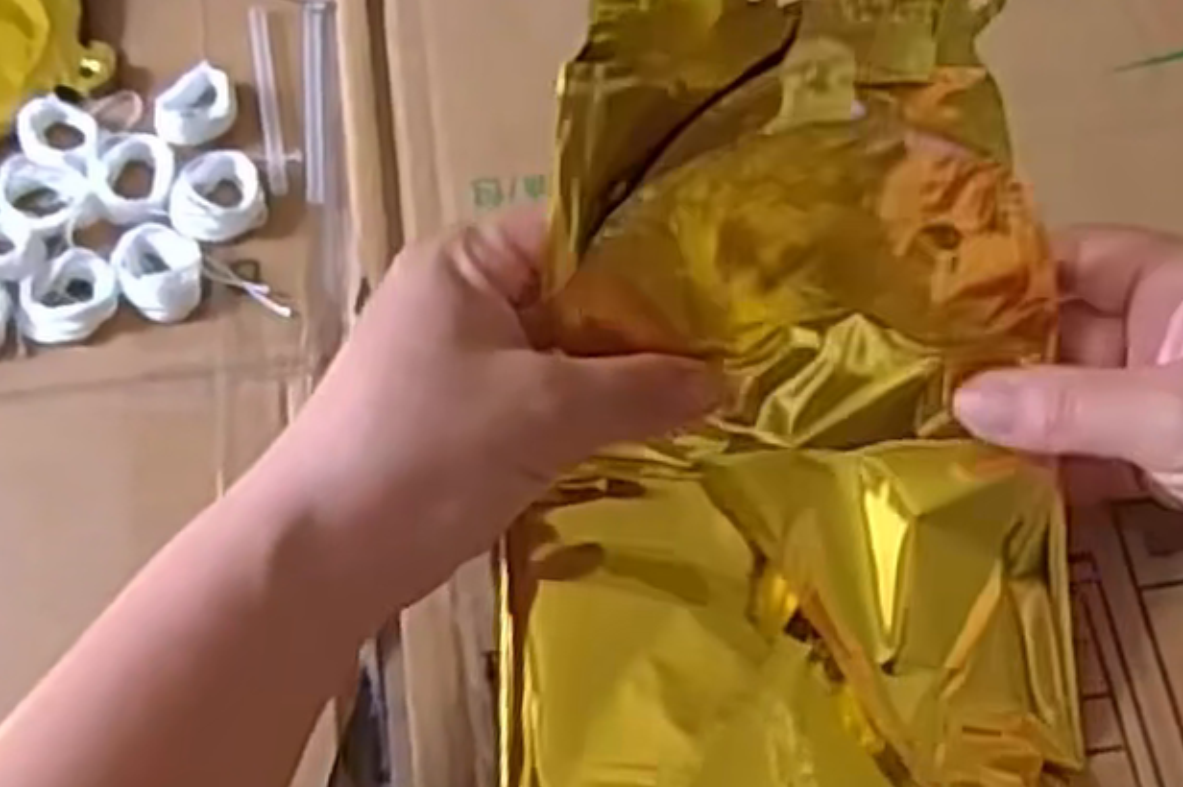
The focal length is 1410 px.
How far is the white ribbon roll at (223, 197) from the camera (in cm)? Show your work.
Edge pixels: (168, 202), (267, 202)
True span ≈ 3.1 cm
Span in pixels = 267 - 168 = 99 px
Depth = focal length · true span / span in pixels = 1410 · 3.1 / 99 = 44.2 cm
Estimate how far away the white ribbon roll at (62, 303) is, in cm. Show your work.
Edge pixels: (17, 298), (119, 298)
True span ≈ 3.1 cm
Span in pixels = 119 - 17 = 102 px
Depth = focal length · true span / span in pixels = 1410 · 3.1 / 102 = 42.9 cm
